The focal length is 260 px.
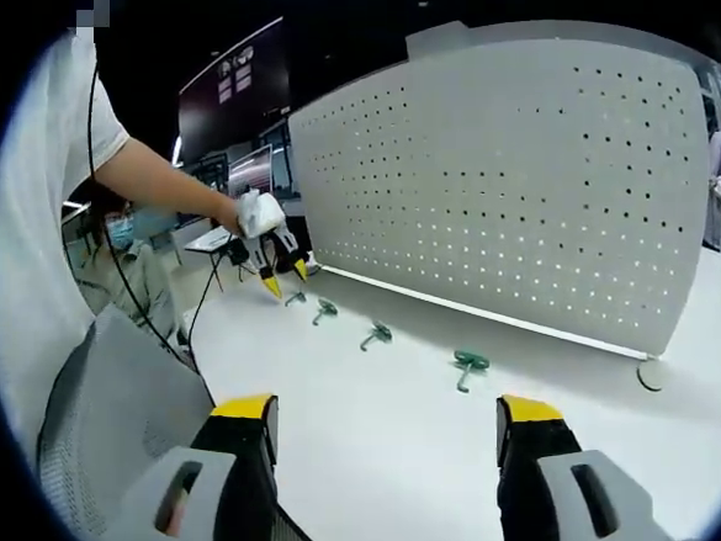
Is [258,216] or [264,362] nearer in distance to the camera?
[264,362]

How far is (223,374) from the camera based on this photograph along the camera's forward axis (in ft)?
1.070

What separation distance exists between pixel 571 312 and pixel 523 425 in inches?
10.54

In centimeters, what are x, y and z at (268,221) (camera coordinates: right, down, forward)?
(-15.4, -8.2, 40.9)

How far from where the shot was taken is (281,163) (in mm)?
5234

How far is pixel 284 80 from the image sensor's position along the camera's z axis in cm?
55.7

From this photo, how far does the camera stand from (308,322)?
0.423 m

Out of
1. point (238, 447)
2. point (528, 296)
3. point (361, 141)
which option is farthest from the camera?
point (361, 141)

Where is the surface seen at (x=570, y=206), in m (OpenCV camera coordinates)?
(0.224, -0.072, 0.209)

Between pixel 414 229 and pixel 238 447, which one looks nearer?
pixel 238 447

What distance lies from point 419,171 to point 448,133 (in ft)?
0.232

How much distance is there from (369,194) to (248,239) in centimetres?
23.1

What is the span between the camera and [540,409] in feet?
0.251

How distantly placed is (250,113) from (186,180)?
0.413 metres

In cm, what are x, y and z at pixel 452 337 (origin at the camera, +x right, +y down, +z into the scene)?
(12.3, 8.9, 32.6)

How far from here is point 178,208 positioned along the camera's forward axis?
37.5 cm

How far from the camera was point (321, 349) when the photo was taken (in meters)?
0.352

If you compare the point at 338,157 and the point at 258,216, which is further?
the point at 338,157

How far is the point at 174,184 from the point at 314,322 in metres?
0.347

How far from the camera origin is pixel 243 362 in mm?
346

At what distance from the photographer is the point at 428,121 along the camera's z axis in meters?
0.294

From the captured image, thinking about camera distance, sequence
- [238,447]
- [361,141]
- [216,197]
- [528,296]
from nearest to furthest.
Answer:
[238,447] → [528,296] → [361,141] → [216,197]

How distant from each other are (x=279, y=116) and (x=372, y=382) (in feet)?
2.303
